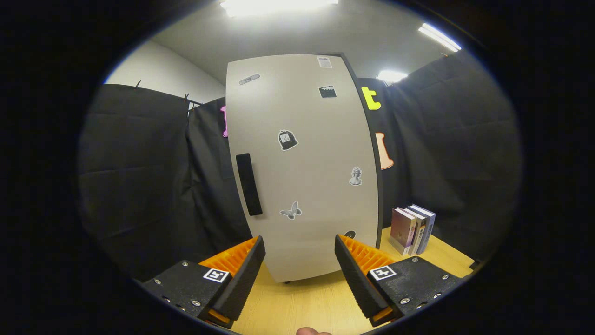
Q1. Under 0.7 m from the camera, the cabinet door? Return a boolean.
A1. True

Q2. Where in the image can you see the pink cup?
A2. I don't see a pink cup.

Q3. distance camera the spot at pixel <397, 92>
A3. About 0.831 m.

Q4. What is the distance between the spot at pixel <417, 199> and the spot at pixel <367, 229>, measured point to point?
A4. About 0.801 m.

